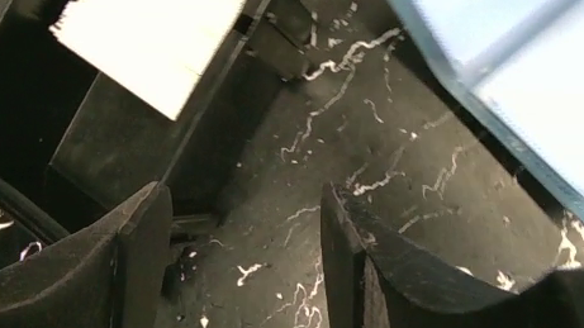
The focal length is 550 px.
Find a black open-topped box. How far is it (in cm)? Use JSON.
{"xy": [62, 139], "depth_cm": 32.0}
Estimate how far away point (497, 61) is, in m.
0.21
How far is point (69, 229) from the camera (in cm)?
26.5
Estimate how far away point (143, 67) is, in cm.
24.4
